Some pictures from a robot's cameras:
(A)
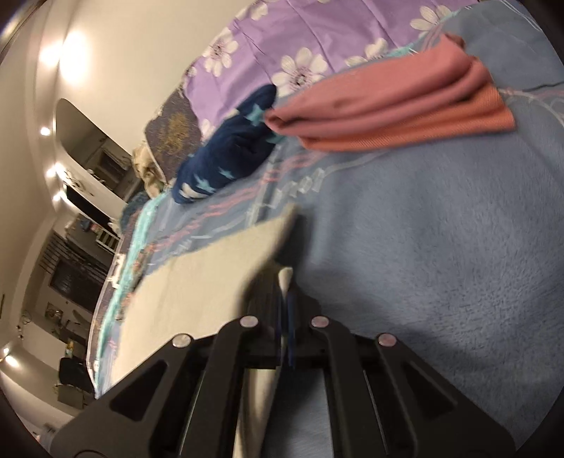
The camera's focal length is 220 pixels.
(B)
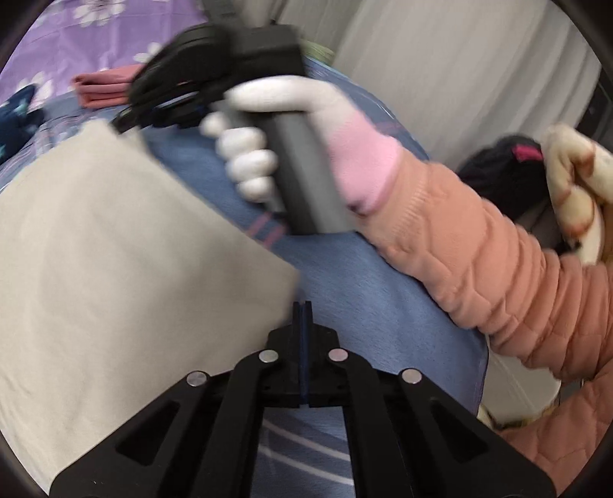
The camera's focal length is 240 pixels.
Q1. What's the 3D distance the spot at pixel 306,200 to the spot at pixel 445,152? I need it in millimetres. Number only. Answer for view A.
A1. 119

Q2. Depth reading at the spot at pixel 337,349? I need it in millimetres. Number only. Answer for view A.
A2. 63

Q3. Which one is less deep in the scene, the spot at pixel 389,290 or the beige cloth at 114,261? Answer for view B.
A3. beige cloth at 114,261

